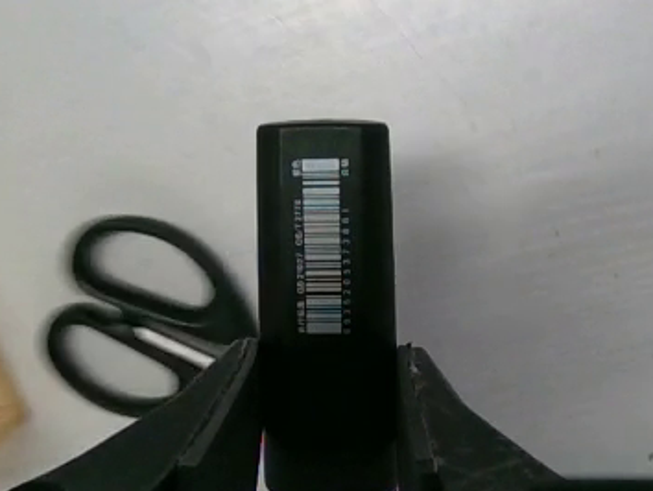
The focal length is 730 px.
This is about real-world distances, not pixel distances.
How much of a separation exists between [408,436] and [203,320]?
129 mm

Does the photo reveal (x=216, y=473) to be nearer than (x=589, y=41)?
Yes

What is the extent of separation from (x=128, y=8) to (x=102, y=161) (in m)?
0.046

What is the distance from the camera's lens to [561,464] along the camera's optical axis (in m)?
0.222

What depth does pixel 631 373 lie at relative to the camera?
0.699 ft

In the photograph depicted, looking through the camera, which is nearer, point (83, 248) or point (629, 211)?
point (629, 211)

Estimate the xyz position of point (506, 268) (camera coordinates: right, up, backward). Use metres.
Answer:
(0.053, -0.007, -0.212)

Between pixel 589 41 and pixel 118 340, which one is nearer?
pixel 589 41

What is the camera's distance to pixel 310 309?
134mm

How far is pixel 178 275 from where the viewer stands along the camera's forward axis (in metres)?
0.227

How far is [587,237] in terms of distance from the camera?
0.679ft

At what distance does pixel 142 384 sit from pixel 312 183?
0.134 m

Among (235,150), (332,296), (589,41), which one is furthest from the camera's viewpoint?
(235,150)

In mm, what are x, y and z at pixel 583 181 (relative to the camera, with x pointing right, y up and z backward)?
(73, 18, -204)

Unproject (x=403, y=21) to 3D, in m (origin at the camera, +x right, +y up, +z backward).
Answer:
(0.021, 0.062, -0.203)

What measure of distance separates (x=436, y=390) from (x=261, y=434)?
0.046m

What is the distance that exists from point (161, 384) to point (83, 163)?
7.4cm

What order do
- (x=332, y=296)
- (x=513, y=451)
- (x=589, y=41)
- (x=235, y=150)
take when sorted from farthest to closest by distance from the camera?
(x=235, y=150)
(x=589, y=41)
(x=332, y=296)
(x=513, y=451)

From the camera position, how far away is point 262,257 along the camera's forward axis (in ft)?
0.449

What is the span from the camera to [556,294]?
21.2 centimetres

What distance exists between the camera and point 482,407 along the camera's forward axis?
22.3 centimetres

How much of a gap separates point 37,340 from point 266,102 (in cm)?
11.0

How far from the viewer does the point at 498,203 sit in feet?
0.686
